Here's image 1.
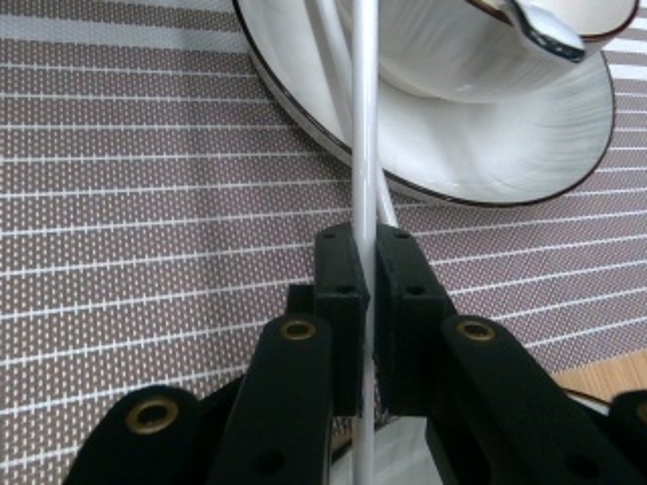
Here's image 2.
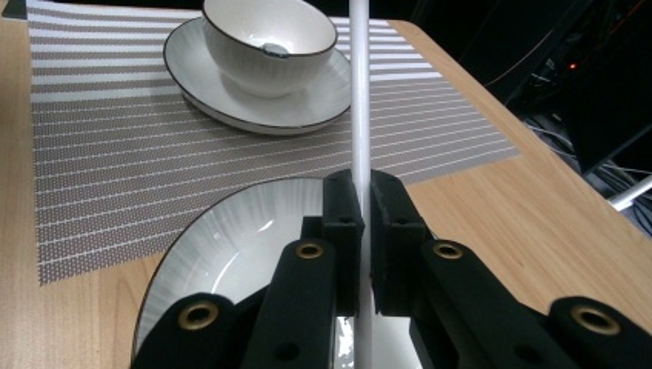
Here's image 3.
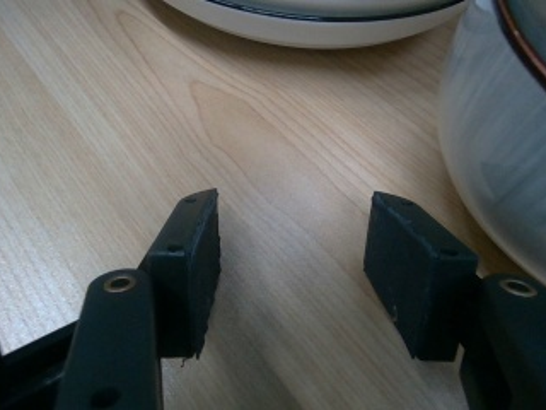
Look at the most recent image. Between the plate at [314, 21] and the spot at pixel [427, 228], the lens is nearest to the spot at pixel [427, 228].
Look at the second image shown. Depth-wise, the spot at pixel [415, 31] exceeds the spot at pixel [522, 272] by 26.9cm.
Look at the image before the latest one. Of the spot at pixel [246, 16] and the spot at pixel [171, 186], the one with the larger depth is the spot at pixel [246, 16].
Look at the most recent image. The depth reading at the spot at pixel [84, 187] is 11.8cm.
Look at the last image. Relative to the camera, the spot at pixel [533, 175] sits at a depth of 6.8cm.
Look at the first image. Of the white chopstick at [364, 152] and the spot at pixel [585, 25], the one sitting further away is the spot at pixel [585, 25].
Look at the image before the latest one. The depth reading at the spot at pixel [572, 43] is 158.1cm.
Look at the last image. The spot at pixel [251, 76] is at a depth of 15.1cm.
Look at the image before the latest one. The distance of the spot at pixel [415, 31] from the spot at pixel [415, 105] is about 21.8cm.
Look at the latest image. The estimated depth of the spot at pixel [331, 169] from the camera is 13.0cm.
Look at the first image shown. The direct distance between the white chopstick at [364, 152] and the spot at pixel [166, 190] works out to 8.6cm.
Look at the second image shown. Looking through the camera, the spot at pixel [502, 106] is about 45.7cm away.
